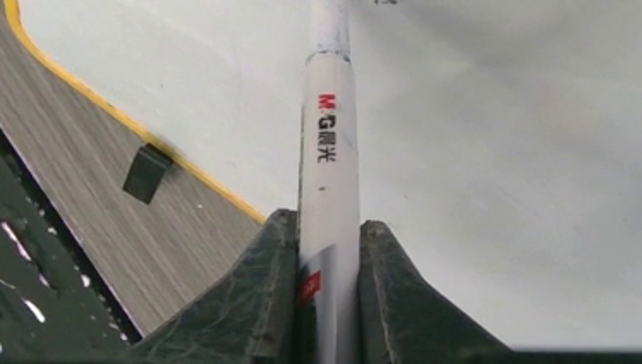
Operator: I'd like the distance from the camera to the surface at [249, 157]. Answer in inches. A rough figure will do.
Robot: It's 11 inches away.
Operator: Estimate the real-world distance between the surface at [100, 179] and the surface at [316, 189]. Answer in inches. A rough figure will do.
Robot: About 9 inches.
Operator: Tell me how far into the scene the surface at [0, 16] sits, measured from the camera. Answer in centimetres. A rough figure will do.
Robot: 32 centimetres.
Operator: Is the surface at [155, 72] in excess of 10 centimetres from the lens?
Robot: yes
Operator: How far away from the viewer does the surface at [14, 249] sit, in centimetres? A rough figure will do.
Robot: The camera is 34 centimetres from the surface at [14, 249].
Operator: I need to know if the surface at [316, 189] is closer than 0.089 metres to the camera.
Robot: no
